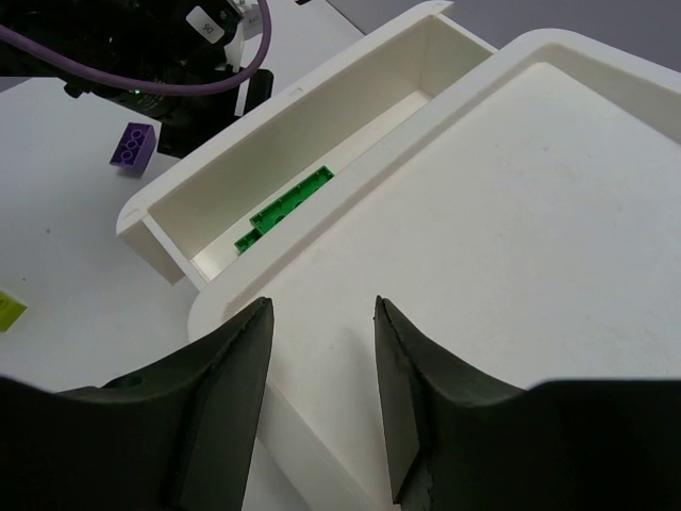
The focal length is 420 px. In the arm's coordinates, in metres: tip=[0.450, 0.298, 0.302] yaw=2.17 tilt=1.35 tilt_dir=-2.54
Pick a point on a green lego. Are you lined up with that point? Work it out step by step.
Green lego: at (13, 309)
Going straight down, the gripper lands at: (326, 338)
Error right in the image: about -0.340 m
Error up in the image: about 0.095 m
Image right, in the arm's axes = (cos(yaw), sin(yaw)) = (cos(2.17), sin(2.17)) = (-0.564, 0.826)
Image up, in the arm's axes = (-sin(yaw), cos(yaw)) = (-0.826, -0.564)
Move = error right * image right + error up * image up = -0.340 * (-0.564, 0.826) + 0.095 * (-0.826, -0.564) = (0.113, -0.334) m
New position = tip + move = (0.450, 0.298) + (0.113, -0.334) = (0.563, -0.036) m
Length of the move = sqrt(0.113^2 + (-0.334)^2) = 0.353 m
Lined up (within 0.02 m)? 0.353 >= 0.02, so no
